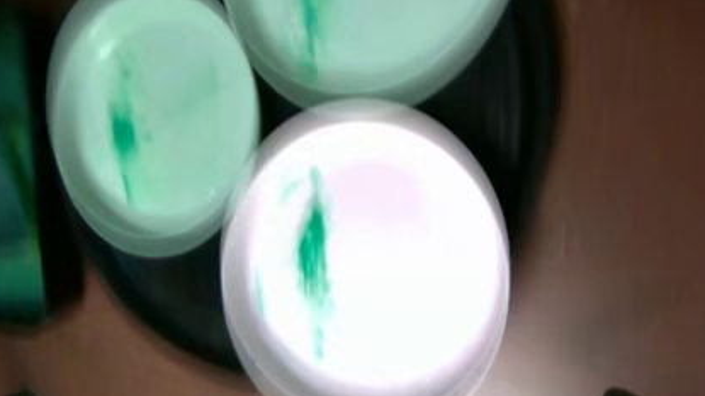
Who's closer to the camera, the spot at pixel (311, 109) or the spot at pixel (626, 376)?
the spot at pixel (626, 376)
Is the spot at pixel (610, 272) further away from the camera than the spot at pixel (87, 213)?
no
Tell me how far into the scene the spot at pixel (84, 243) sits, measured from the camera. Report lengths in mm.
426 mm
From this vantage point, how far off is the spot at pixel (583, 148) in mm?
296 mm
